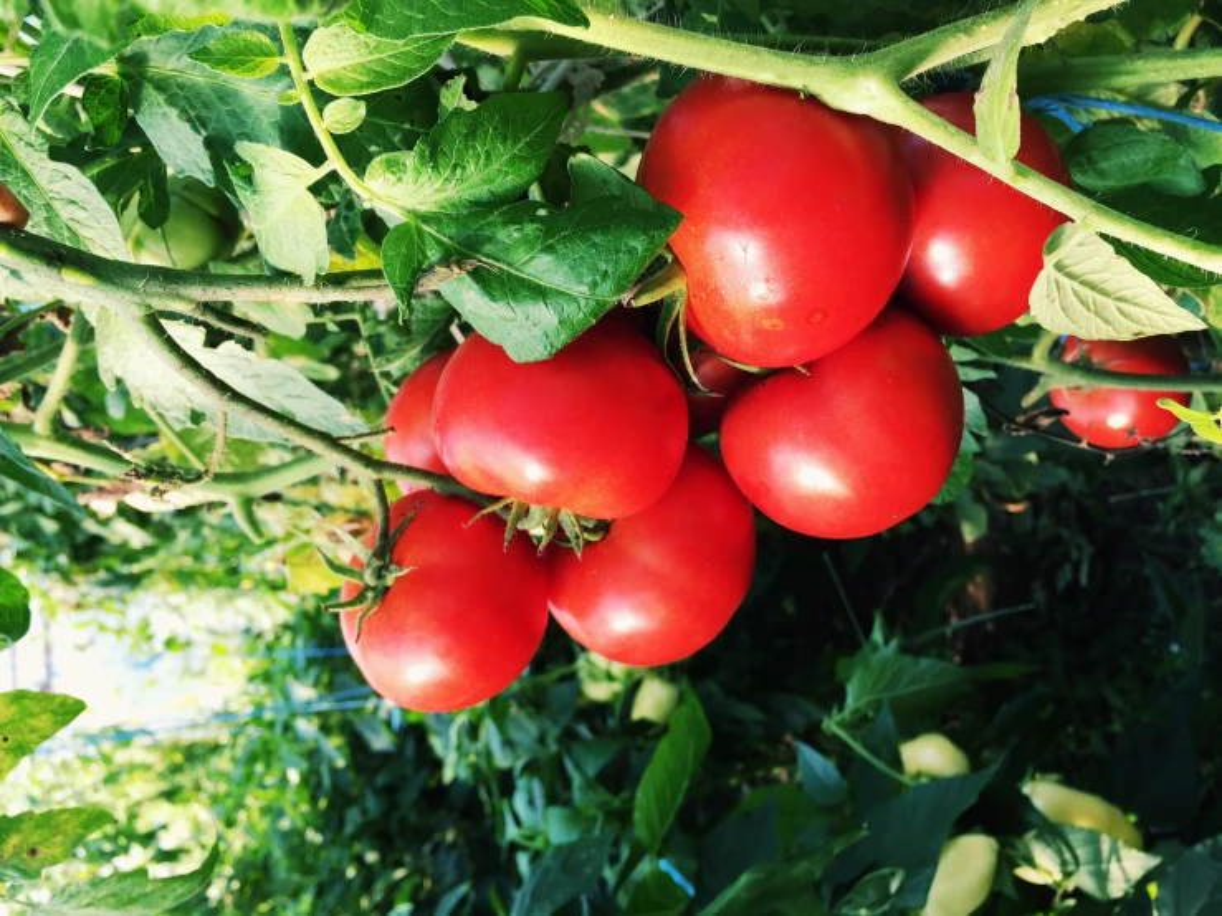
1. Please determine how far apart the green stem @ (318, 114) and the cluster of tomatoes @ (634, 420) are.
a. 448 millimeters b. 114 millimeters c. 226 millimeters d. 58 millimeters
b. 114 millimeters
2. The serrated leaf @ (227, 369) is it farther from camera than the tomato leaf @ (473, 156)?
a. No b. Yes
b. Yes
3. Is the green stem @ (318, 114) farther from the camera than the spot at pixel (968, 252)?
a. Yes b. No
b. No
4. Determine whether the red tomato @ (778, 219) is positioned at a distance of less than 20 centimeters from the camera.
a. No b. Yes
a. No
